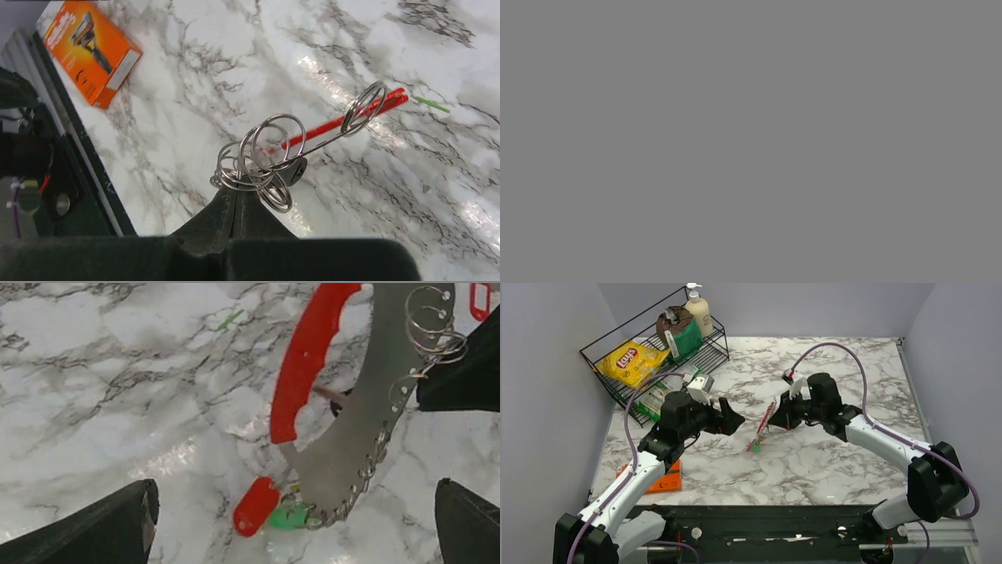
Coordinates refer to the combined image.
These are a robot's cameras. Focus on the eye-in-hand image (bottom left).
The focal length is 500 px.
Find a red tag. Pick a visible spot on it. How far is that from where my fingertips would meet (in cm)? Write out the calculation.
Where the fingertips would meet: at (293, 491), depth ~ 14.9 cm
Red tag: at (257, 505), depth ~ 32.8 cm
Ahead = object depth - fingertip depth = 32.8 - 14.9 = 17.9 cm
Right of the fingertips ~ -3.1 cm
Down from the fingertips ~ 3.2 cm
Straight-line distance = sqrt(ahead**2 + right**2 + down**2) = sqrt(17.9**2 + (-3.1)**2 + 3.2**2) = 18.4 cm
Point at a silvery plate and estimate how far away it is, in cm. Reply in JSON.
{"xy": [374, 416], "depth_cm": 24.6}
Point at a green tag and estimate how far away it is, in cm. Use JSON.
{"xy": [289, 519], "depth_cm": 31.9}
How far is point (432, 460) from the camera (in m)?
0.427
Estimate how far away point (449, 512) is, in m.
0.137
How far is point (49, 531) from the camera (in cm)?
10.2
